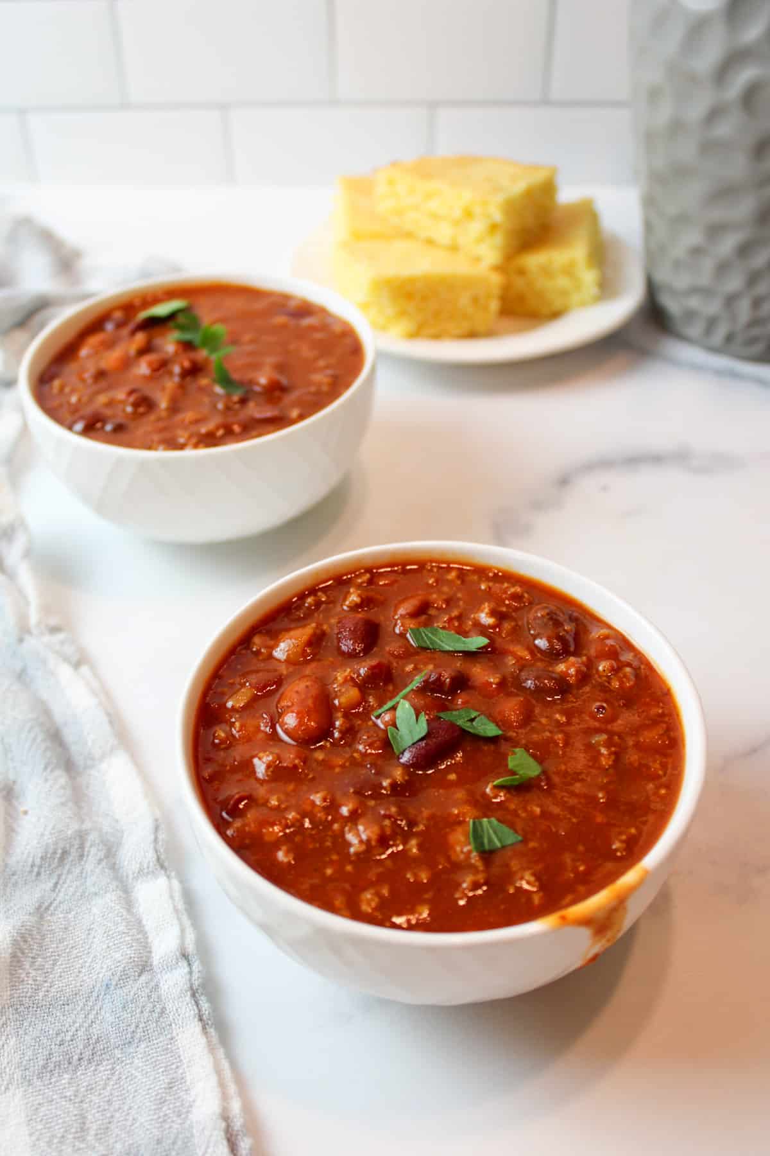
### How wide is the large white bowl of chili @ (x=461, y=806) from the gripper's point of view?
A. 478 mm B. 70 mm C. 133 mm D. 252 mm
C

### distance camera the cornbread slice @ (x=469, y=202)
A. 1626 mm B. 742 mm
B

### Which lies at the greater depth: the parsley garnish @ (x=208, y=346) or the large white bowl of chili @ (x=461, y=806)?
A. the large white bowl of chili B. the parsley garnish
B

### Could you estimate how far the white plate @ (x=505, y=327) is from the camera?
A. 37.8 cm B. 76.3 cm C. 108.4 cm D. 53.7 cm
B

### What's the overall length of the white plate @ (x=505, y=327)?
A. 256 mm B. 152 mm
B

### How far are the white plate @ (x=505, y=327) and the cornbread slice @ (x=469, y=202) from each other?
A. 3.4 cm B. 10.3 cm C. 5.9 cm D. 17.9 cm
C

